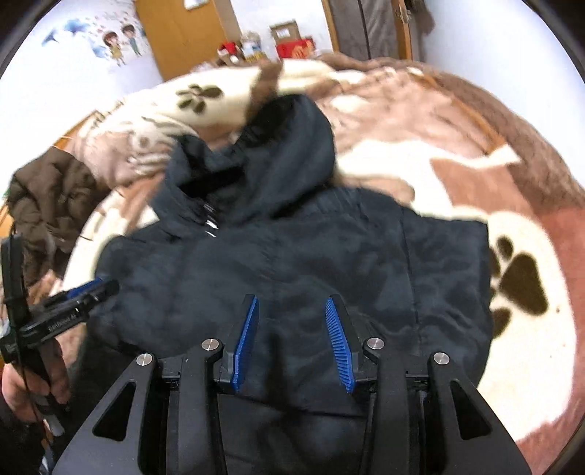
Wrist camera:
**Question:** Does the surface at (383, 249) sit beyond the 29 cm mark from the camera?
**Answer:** no

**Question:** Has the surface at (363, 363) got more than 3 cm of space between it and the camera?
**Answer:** yes

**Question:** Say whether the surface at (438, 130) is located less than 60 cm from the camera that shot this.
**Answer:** yes

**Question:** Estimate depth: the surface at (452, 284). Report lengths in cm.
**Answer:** 14.0 cm

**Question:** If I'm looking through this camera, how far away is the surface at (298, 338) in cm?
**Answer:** 15.1 cm

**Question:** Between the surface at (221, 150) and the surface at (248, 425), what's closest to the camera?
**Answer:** the surface at (248, 425)

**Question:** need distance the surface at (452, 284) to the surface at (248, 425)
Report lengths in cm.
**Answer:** 18.7 cm

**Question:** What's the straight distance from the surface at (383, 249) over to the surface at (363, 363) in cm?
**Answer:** 14.0 cm

